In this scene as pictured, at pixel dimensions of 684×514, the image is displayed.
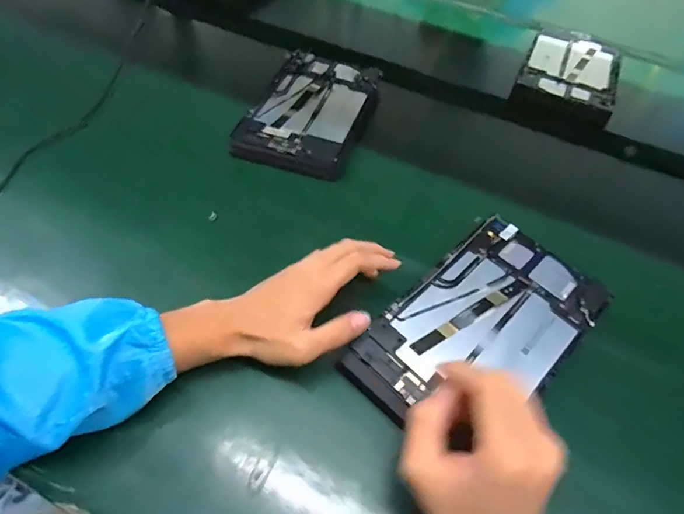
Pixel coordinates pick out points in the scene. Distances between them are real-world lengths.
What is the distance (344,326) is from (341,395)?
2.51 inches

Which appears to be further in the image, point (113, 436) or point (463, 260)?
point (463, 260)

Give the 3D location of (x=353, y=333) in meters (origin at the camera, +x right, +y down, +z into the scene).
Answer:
(0.011, 0.067, 0.385)

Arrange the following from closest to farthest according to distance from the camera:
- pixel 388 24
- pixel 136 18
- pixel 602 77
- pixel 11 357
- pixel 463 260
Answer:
pixel 11 357 → pixel 463 260 → pixel 602 77 → pixel 136 18 → pixel 388 24

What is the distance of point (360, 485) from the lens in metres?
0.35

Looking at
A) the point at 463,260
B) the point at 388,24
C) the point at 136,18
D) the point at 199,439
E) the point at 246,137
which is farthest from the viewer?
the point at 388,24

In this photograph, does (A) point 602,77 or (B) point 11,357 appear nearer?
(B) point 11,357

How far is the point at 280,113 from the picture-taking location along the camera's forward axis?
2.037 feet

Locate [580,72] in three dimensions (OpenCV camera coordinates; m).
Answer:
(0.401, -0.309, 0.733)

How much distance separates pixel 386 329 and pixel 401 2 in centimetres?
97.4

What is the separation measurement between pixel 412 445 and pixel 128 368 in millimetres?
229

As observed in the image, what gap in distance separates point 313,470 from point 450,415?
5.62 inches

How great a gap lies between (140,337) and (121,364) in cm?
2.4

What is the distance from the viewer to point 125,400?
0.35 metres

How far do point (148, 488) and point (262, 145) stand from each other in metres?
0.40

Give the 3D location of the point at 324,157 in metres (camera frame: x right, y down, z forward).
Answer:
(-0.023, -0.130, 0.572)

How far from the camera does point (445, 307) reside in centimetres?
43.2

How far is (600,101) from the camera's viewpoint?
0.68 meters

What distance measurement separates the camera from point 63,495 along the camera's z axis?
1.150ft

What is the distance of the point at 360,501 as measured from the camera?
13.75 inches

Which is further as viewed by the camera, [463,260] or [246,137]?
[246,137]

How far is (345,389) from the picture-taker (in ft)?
1.30

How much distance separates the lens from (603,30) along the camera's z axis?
114.1 cm
